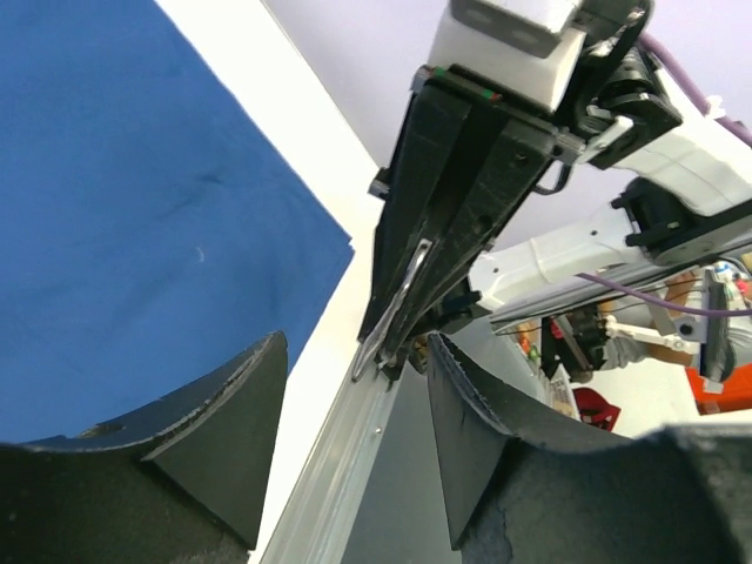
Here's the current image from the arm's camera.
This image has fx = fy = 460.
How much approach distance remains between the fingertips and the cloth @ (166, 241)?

around 220 mm

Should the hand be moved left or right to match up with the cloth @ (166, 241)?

left

